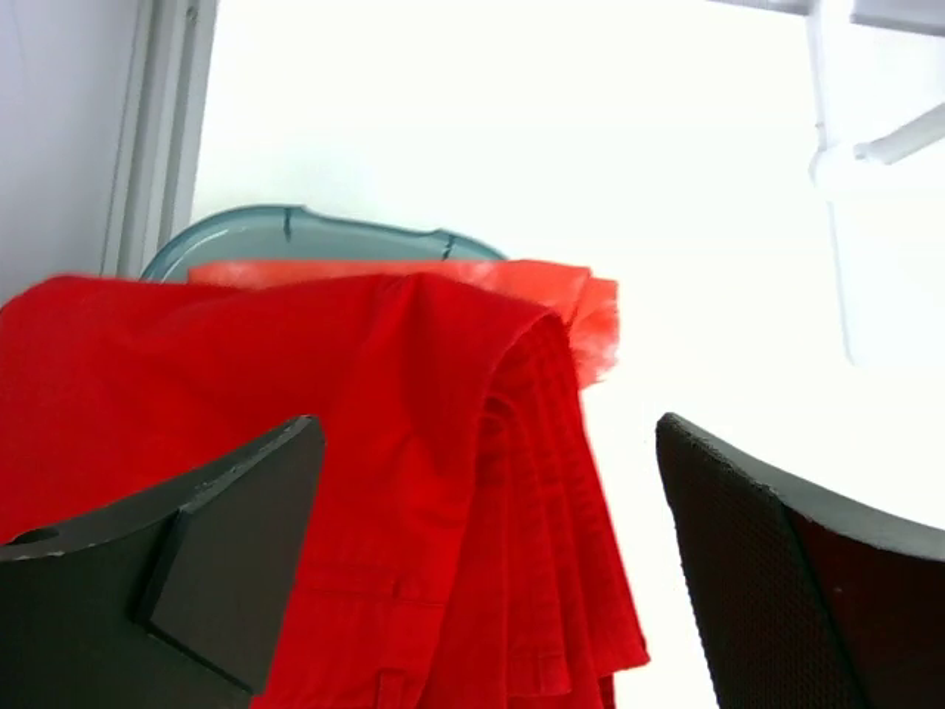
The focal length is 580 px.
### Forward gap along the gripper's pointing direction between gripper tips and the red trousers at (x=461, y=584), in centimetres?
That'd be 2.6 cm.

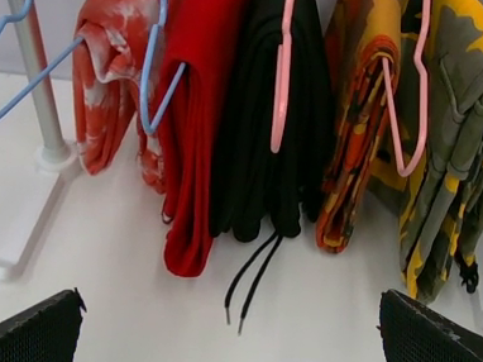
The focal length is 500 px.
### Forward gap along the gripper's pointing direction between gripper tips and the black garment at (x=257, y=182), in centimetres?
That'd be 26.7 cm.

